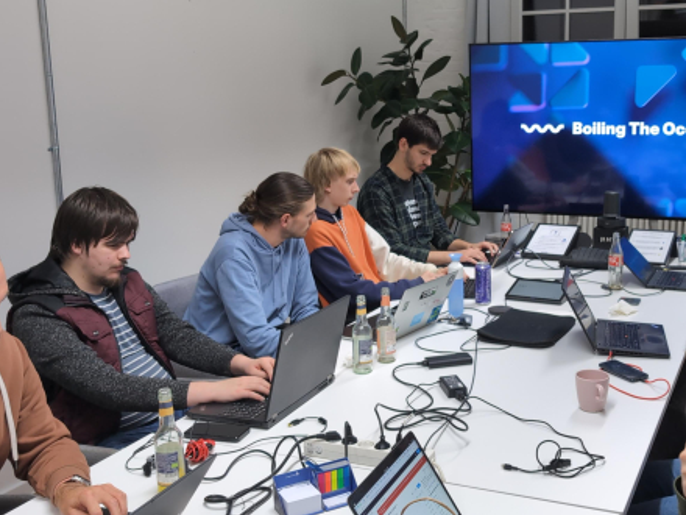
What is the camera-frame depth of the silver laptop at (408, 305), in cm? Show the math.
Edge pixels: (367, 322), (455, 281)
Real size across the line of sight ≈ 33.3 cm
Size in pixels = √((455 − 367)² + (322 − 281)²) = 97 px
Focal length ≈ 790 px
Distance = focal length × real size / size in pixels = 790 × 33.3 / 97 = 271.2 cm
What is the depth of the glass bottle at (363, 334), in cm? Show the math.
Edge pixels: (361, 294), (362, 374)
Real size across the line of sight ≈ 24.2 cm
Size in pixels = √((362 − 361)² + (374 − 294)²) = 80 px
Distance = focal length × real size / size in pixels = 790 × 24.2 / 80 = 239.0 cm
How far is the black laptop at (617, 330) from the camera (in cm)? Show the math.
Edge pixels: (563, 291), (669, 354)
Real size across the line of sight ≈ 41.0 cm
Size in pixels = √((669 − 563)² + (354 − 291)²) = 123 px
Distance = focal length × real size / size in pixels = 790 × 41.0 / 123 = 263.3 cm
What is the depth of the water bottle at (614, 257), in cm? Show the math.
Edge pixels: (615, 231), (615, 290)
Real size across the line of sight ≈ 25.6 cm
Size in pixels = 290 − 231 = 59 px
Distance = focal length × real size / size in pixels = 790 × 25.6 / 59 = 342.8 cm
